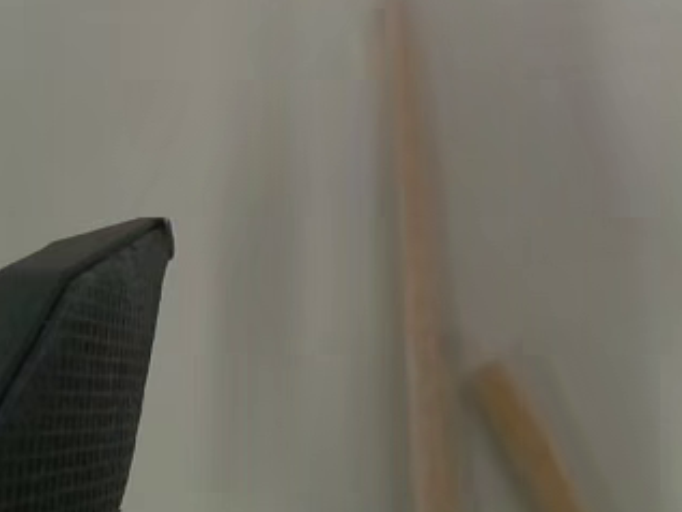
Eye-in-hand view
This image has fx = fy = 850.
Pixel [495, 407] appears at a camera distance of 0.175m.
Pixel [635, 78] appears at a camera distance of 0.206m.
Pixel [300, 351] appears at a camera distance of 0.175m.
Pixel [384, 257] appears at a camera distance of 0.183m.
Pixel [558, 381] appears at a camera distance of 0.177m.
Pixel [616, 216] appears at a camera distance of 0.191m.
